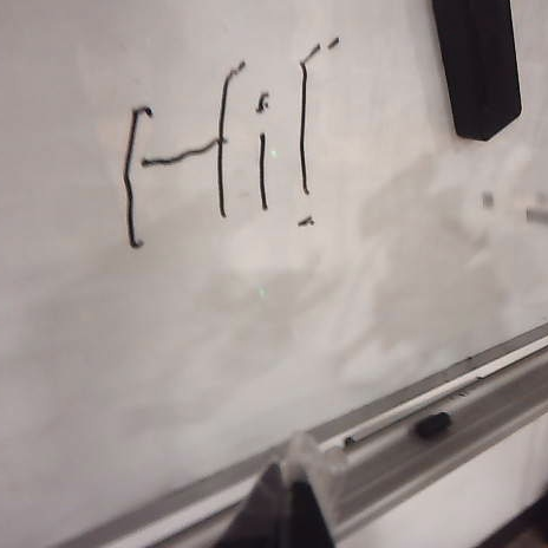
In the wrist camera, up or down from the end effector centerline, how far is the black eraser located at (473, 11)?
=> Up: 0.054 meters.
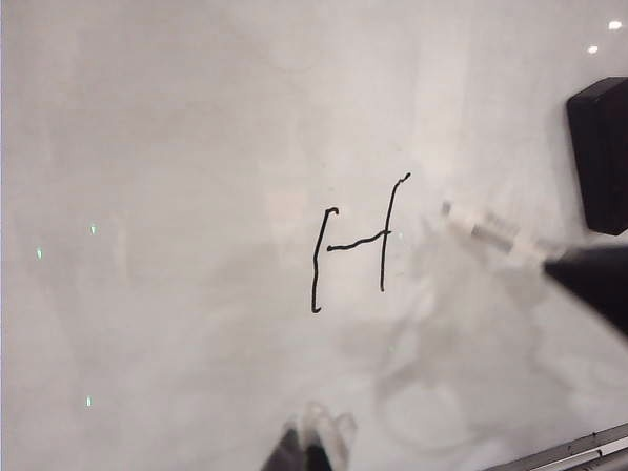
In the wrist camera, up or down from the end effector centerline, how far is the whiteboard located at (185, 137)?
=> Up: 0.005 meters.
